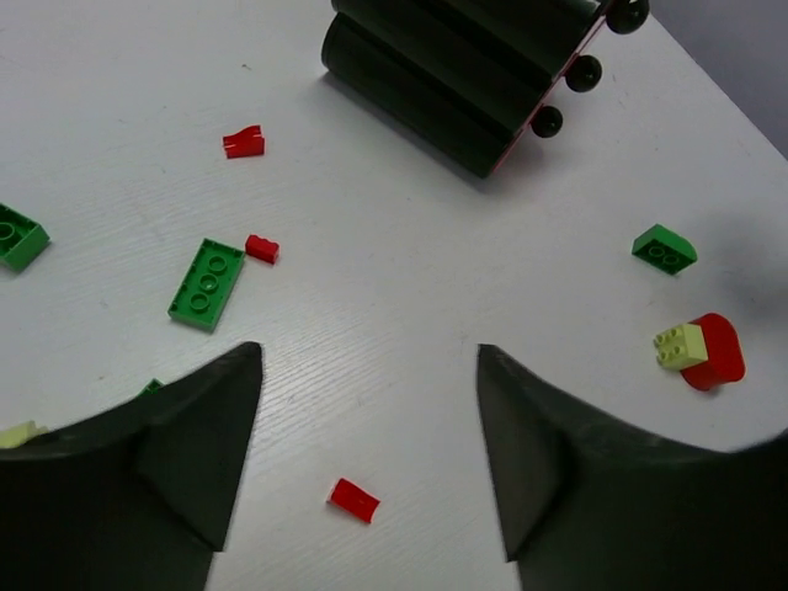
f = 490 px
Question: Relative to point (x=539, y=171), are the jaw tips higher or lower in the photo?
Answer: lower

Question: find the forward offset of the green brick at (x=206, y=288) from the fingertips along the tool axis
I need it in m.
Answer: around 0.142 meters

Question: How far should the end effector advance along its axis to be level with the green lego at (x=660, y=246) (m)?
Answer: around 0.249 meters

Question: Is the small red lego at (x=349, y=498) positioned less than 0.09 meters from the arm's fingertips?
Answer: no

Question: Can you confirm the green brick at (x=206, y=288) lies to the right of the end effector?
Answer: no

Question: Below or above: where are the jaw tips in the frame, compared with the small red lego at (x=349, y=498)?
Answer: above

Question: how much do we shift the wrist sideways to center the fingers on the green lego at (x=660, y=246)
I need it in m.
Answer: 0.266 meters to the right

